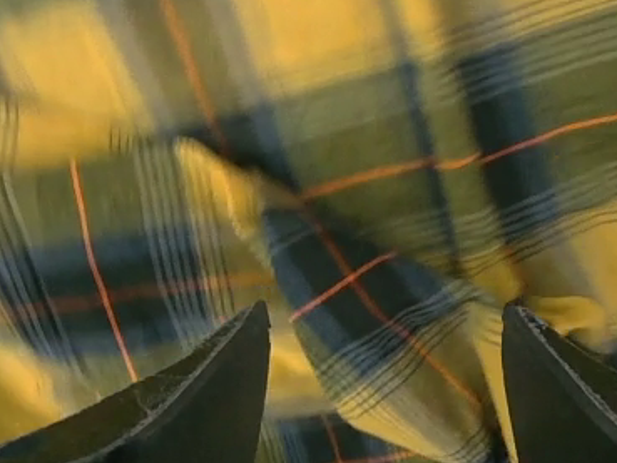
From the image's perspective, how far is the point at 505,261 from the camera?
0.821 ft

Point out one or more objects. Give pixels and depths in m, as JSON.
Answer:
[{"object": "cloth ridge", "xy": [380, 320], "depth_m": 0.241}]

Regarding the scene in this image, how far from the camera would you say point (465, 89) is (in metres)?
0.231

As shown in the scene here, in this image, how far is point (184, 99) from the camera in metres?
0.266

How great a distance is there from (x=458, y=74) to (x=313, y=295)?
3.76 inches

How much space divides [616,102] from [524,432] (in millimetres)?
150

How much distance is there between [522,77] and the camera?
227mm

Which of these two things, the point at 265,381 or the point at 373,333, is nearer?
the point at 265,381

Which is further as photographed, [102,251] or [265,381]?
[102,251]

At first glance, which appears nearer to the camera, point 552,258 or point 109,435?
point 109,435

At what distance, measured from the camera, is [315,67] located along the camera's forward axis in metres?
0.252

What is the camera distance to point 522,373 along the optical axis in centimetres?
12.3

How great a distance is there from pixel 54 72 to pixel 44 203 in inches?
2.06

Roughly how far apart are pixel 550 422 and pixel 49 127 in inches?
9.31

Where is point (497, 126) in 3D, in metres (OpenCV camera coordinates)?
(0.069, -0.039, 0.234)

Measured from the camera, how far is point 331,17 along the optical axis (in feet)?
0.802

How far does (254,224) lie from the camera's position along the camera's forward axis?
0.255 m

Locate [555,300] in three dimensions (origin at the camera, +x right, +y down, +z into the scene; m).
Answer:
(0.099, 0.027, 0.250)
